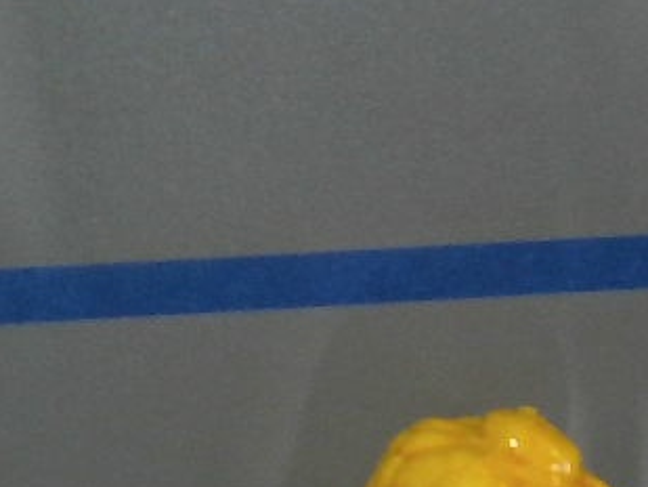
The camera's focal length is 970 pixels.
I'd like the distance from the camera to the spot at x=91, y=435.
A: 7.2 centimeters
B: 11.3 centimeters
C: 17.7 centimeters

C

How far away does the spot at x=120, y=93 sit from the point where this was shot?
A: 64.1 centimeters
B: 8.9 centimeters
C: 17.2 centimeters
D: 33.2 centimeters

C

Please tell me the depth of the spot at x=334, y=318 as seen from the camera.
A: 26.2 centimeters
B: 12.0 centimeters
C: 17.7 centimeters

C

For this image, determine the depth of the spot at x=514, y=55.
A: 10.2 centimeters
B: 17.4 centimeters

B

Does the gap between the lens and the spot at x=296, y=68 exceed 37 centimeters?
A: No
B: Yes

A

